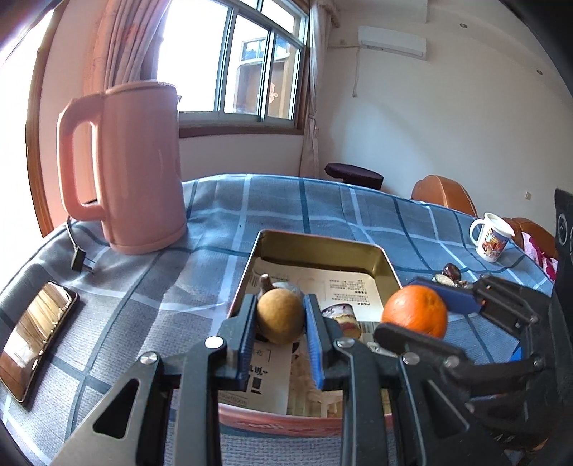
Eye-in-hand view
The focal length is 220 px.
> Which is more close to camera, the surface at 244,308 or the surface at 374,102?
That's the surface at 244,308.
> The surface at 160,182 is how far from the camera?
Maybe 25.4cm.
> The surface at 429,288 or the surface at 449,256: which one is nearer the camera?
The surface at 429,288, by the look of it.
> What's the z-distance of the surface at 239,414 from the camera?
Looks like 8.5cm.
> how far away is the surface at 374,102 from the surface at 160,182
About 254.4cm, straight-line.
